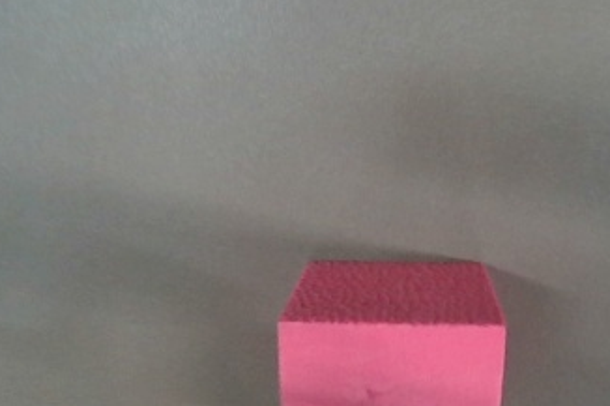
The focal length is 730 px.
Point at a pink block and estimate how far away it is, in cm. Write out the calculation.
Location: (390, 345)
Opposite edges: (281, 394), (500, 394)
Span in pixels = 500 - 281 = 219 px
Physical span ≈ 5.8 cm
Distance from the camera = focal length * physical span / span in pixels = 730 * 5.8 / 219 = 19.3 cm
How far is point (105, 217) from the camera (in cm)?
24.7
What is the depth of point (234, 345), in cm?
25.7
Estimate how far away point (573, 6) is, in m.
0.225
